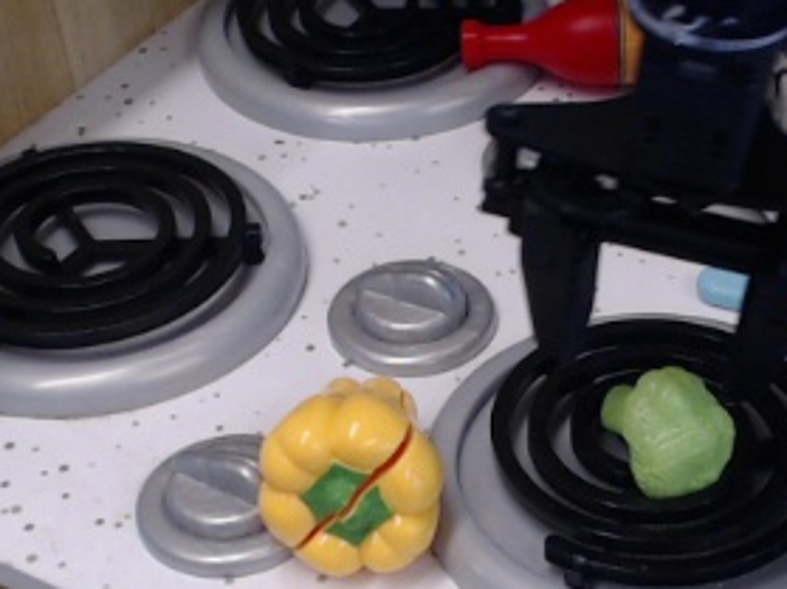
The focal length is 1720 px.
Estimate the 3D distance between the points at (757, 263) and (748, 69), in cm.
6.0
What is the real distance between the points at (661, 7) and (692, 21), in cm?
0.8
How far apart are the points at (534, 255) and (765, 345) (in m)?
0.06
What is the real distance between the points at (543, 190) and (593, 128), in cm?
2.0
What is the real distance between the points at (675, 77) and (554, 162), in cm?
5.0
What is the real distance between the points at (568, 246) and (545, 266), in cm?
1.0
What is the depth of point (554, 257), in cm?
43.5
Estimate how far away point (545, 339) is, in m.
0.46
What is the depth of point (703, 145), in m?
0.41
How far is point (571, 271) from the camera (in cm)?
43.9
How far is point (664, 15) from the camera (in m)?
0.38
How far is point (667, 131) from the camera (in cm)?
40.4
